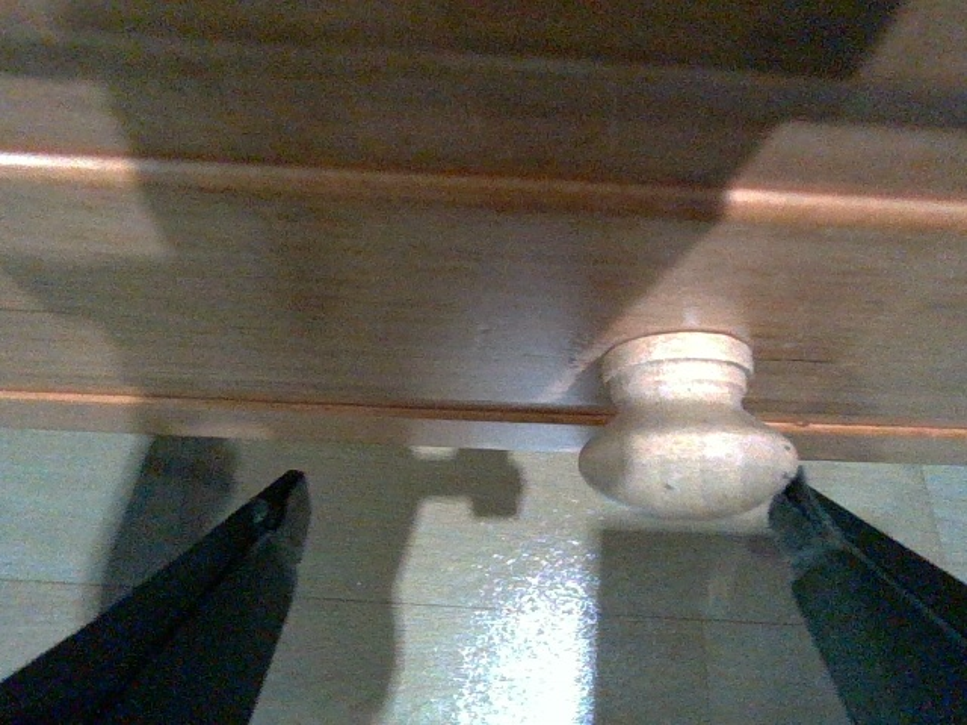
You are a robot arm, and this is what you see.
The lateral offset of the knob at column 688, row 428 from the gripper fingertips is 0.7 inches right.
The distance between the lens and the knob at column 688, row 428 is 3.2 inches.
